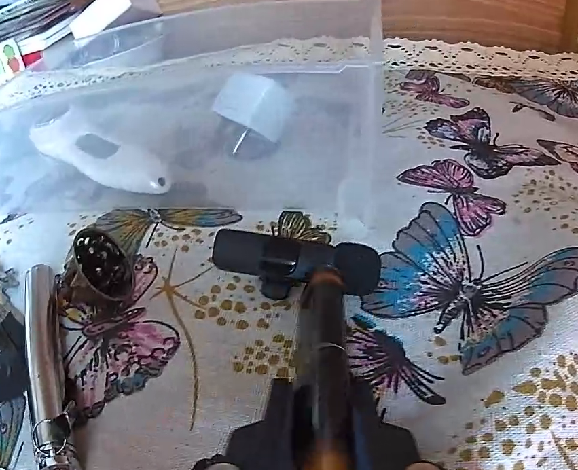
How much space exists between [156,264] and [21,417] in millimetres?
88

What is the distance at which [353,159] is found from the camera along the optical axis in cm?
17.1

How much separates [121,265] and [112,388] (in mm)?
60

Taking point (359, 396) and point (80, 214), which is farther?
point (80, 214)

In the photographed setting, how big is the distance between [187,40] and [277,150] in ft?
0.698

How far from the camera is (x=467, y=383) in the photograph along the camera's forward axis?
11.1 centimetres

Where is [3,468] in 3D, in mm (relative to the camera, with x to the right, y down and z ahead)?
(-106, 79, 108)

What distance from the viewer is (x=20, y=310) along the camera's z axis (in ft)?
0.556

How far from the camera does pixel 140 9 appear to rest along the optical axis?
362 mm

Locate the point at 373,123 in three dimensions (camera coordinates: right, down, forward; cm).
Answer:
(3.2, -4.3, 15.5)

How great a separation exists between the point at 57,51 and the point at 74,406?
0.289 meters

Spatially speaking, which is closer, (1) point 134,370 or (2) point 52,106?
(1) point 134,370

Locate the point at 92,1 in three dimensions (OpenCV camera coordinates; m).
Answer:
(-0.196, -0.239, 0.340)

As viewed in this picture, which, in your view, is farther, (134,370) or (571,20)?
(571,20)

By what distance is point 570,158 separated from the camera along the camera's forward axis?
0.702ft

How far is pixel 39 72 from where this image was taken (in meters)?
0.272

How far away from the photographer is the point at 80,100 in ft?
0.550

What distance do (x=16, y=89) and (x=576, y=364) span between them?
0.356m

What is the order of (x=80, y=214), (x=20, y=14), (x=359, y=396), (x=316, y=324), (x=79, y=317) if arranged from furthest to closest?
1. (x=20, y=14)
2. (x=80, y=214)
3. (x=79, y=317)
4. (x=316, y=324)
5. (x=359, y=396)

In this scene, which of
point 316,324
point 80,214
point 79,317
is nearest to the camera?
point 316,324

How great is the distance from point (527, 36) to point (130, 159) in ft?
1.336

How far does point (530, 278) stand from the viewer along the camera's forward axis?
13.9 cm

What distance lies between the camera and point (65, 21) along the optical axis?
346mm
